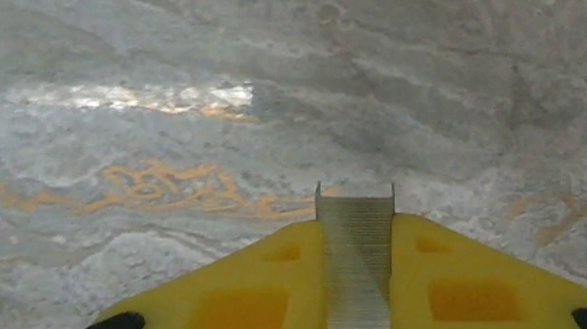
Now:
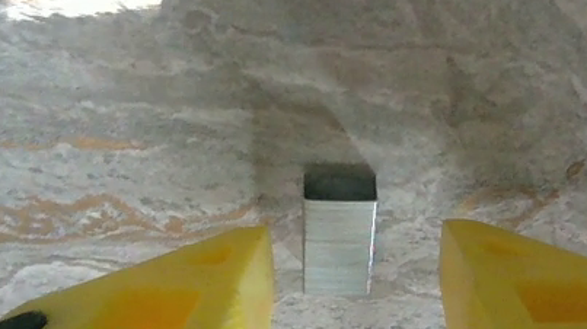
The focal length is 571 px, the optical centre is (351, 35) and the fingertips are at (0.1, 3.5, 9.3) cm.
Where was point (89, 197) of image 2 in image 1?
[200, 166]
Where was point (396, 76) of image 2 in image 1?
[472, 77]
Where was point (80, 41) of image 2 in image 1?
[236, 21]
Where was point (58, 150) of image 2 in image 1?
[188, 117]
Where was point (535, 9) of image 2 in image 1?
[583, 31]
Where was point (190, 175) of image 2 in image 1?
[289, 153]
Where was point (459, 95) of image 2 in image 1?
[519, 100]
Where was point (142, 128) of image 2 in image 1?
[262, 104]
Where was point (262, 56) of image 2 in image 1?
[372, 48]
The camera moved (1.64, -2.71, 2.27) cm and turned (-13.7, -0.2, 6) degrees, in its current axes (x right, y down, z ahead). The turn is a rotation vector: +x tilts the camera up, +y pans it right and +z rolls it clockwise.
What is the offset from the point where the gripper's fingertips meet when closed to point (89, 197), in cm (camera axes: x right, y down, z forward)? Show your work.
Match in image 1: (200, 166)
Lens distortion: small
Without the rotation = (200, 166) rotated by (13.7, 0.2, -6) degrees = (213, 42)
Parallax in y = 42 - 197 = -155 px
Pixels from centre = 42 - 35 = 7 px
Depth = (focal length · move down - pixels from centre · move ahead) / parallax = (571 · (-2.71) - 7 · 2.27) / (-155) = (-1547.41 - 15.89) / (-155) = -1563.3 / (-155) = 10.1 cm
Right of the camera = (x - centre x) · depth / focal length = (89 - 351) · 10.1 / 571 = -4.6 cm
Down from the camera = (y - centre y) · depth / focal length = (197 - 35) · 10.1 / 571 = 2.9 cm
Offset = (right, down, depth) - fingertips = (-4.6, 2.9, 10.1) - (0.1, 3.5, 9.3) = (-4.7, -0.6, 0.8) cm
Would the fingertips close on that exact spot? maybe
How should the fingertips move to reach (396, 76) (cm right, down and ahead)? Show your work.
Match in image 1: (472, 77)
Lens distortion: small
Without the rotation = (472, 77) rotated by (13.7, 0.2, -6) degrees = (472, -74)
Parallax in y = -74 - 76 = -150 px
Pixels from centre = -74 - 35 = -109 px
Depth = (focal length · move down - pixels from centre · move ahead) / parallax = (571 · (-2.71) - (-109) · 2.27) / (-150) = (-1547.41 - (-247.43)) / (-150) = -1299.98 / (-150) = 8.7 cm
Right of the camera = (x - centre x) · depth / focal length = (396 - 351) · 8.7 / 571 = 0.7 cm
Down from the camera = (y - centre y) · depth / focal length = (76 - 35) · 8.7 / 571 = 0.6 cm
Offset = (right, down, depth) - fingertips = (0.7, 0.6, 8.7) - (0.1, 3.5, 9.3) = (0.6, -2.9, -0.6) cm
Would the fingertips close on that exact spot? no
